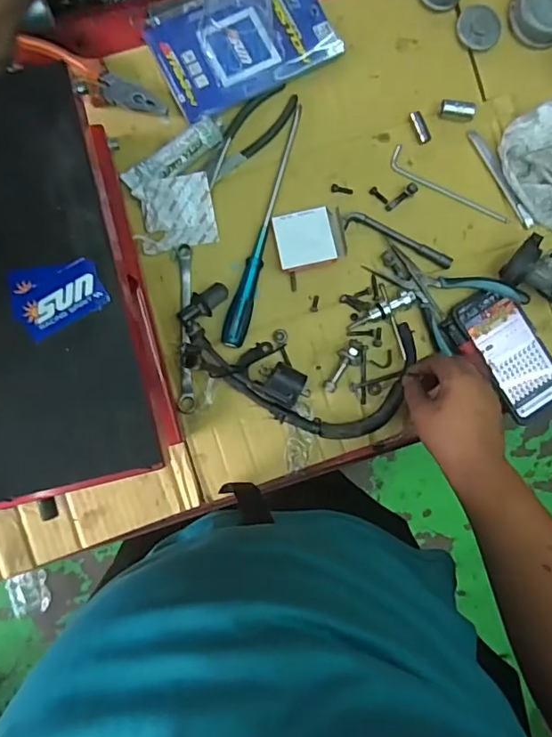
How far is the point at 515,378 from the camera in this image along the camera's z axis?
62.9 centimetres

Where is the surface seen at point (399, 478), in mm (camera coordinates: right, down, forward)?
(310, 275, 1326)

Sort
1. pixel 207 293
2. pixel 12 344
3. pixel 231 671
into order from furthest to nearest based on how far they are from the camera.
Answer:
pixel 207 293
pixel 12 344
pixel 231 671

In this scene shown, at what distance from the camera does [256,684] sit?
224 millimetres

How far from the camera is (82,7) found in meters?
0.60

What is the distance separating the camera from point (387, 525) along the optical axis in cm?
137.1

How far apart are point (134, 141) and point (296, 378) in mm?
335

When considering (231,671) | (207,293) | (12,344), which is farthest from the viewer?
(207,293)

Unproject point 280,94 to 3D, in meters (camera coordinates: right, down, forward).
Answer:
(0.005, -0.327, 0.618)

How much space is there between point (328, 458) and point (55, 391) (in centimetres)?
31.8

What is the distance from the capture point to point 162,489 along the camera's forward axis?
0.62 m

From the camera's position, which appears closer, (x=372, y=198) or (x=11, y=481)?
(x=11, y=481)

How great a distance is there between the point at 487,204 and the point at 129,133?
438 millimetres

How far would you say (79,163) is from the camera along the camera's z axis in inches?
17.66

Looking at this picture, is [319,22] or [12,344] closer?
[12,344]

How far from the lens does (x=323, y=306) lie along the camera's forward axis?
2.062 feet

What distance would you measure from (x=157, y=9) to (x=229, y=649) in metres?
0.67

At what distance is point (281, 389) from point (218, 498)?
0.15 metres

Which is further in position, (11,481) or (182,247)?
(182,247)

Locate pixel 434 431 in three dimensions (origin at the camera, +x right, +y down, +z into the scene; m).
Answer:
(0.153, 0.061, 0.508)

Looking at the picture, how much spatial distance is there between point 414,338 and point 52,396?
1.344 ft

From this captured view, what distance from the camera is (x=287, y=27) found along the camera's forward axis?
2.015 ft

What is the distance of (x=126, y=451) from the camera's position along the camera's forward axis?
454 mm
